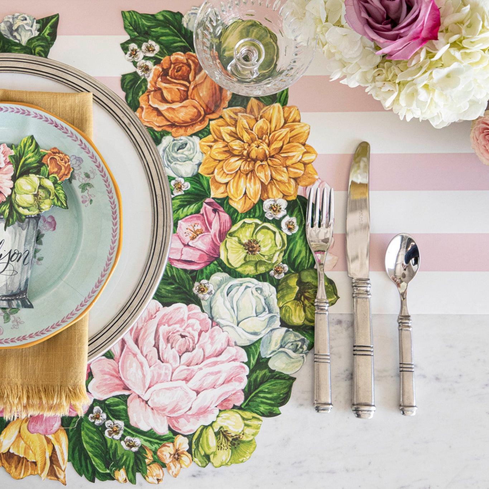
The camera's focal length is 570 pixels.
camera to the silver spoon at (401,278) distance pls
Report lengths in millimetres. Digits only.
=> 511
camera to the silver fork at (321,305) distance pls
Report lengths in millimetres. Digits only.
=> 501
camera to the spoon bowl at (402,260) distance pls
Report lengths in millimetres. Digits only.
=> 511
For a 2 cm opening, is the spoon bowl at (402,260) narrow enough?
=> No.
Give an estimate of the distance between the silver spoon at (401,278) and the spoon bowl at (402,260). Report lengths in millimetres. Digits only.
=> 16
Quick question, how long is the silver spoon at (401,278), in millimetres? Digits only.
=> 161
